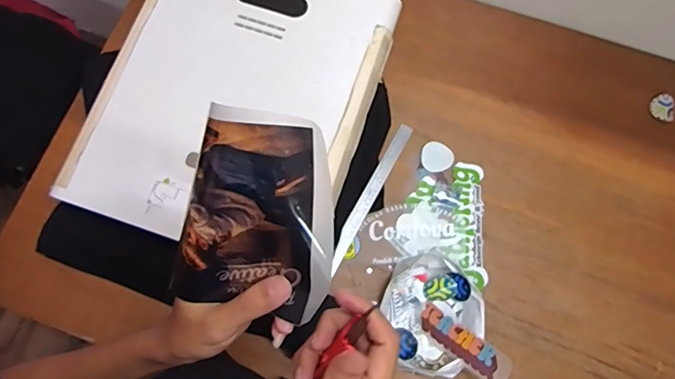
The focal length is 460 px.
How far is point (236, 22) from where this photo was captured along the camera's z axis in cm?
73.9

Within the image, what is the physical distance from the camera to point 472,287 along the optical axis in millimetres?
779

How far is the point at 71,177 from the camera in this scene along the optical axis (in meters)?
0.655

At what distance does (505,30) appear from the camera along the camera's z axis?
1.007 meters

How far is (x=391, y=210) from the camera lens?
0.856 metres

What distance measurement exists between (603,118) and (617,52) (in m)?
0.155

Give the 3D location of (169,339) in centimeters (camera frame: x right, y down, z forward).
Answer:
(-12.2, 10.9, 32.1)

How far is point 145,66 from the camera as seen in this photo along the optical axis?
27.72 inches

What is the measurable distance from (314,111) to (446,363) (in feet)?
1.501

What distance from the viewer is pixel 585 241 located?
872 mm

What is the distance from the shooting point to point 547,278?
85.1 centimetres

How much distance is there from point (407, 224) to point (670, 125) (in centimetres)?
56.4

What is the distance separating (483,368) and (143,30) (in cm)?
76.6

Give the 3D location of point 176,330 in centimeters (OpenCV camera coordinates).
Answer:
(-11.4, 10.0, 31.5)

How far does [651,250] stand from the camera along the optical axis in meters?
0.876

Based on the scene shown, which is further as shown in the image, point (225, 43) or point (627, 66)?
point (627, 66)

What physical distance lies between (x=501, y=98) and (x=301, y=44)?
44.4 centimetres

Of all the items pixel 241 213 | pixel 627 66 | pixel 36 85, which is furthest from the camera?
pixel 36 85

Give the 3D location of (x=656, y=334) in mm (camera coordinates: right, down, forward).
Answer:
(551, 252, 836)

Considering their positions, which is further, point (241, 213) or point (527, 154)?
point (527, 154)

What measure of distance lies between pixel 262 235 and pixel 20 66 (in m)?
1.364

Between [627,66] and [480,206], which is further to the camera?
[627,66]

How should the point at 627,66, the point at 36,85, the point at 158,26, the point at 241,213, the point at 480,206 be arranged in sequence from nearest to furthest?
1. the point at 241,213
2. the point at 158,26
3. the point at 480,206
4. the point at 627,66
5. the point at 36,85
